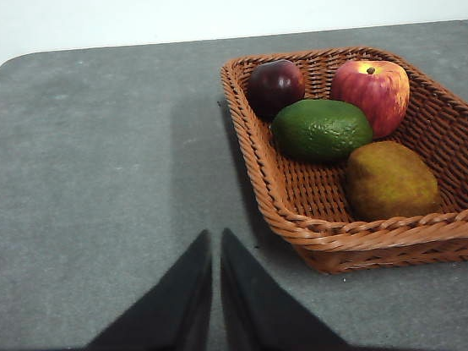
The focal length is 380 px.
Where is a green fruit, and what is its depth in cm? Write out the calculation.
Location: (323, 129)
Edges: (271, 131), (372, 131)
Apparent size = 372 − 271 = 101 px
True size ≈ 8.5 cm
Depth = focal length × true size / apparent size = 380 × 8.5 / 101 = 32.0 cm
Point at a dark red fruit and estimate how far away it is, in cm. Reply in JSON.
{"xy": [275, 86], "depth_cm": 38.6}
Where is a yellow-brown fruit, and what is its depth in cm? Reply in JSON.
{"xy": [392, 179], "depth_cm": 25.5}
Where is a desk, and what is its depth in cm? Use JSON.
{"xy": [75, 181], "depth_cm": 35.5}
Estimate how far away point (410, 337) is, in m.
0.217
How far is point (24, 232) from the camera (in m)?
0.301
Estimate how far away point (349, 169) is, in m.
0.283
